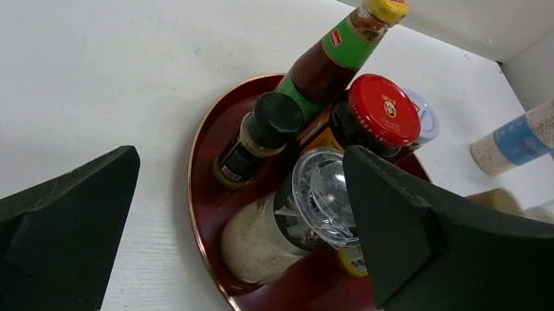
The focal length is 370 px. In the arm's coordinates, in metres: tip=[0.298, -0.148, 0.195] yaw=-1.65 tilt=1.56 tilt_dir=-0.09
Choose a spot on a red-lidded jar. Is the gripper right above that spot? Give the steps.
Red-lidded jar: at (375, 117)
Going straight down, the gripper lands at: (139, 273)
Error right in the image ≈ 0.127 m
Error up in the image ≈ 0.090 m
Image right, in the arm's axes = (cos(yaw), sin(yaw)) = (cos(-1.65), sin(-1.65)) = (-0.079, -0.997)
Image up, in the arm's axes = (-sin(yaw), cos(yaw)) = (0.997, -0.079)
Move = error right · image right + error up · image up = 0.127 · (-0.079, -0.997) + 0.090 · (0.997, -0.079) = (0.080, -0.134) m
Goal = tip + move = (0.298, -0.148) + (0.080, -0.134) = (0.378, -0.282) m
Length of the move = √(0.080² + (-0.134)²) = 0.156 m
Lined up (within 0.02 m)? 0.156 ≥ 0.02, so no
